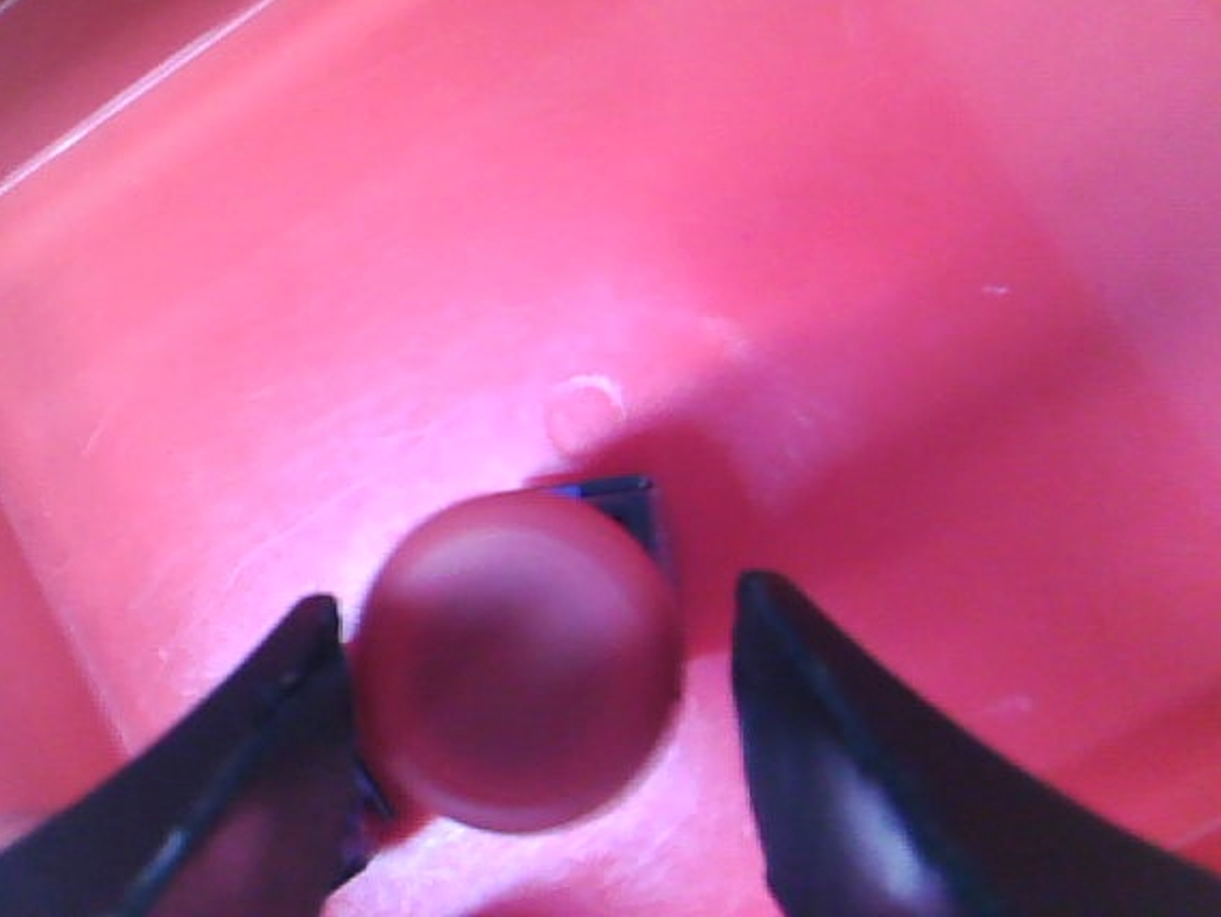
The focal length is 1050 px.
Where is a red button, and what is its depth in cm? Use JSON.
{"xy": [525, 663], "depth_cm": 11.6}
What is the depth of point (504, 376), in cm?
20.0
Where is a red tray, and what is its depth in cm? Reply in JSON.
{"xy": [281, 211], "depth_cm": 21.2}
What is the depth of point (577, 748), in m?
0.114
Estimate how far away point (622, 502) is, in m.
0.167
